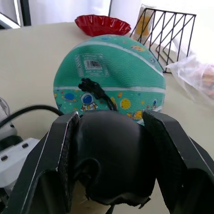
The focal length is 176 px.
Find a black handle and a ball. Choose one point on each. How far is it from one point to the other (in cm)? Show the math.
Black handle: pixel (106, 156), depth: about 6.6 cm
Ball: pixel (124, 66), depth: about 21.1 cm
Offset in the image plane: about 7.3 cm
Depth offset = 21.1 - 6.6 = 14.5 cm
Distance = sqrt(offset in the image plane^2 + depth offset^2) = sqrt(7.3^2 + 14.5^2) = 16.2 cm
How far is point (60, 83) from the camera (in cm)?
27.5
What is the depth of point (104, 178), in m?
0.063
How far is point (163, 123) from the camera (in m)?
0.071
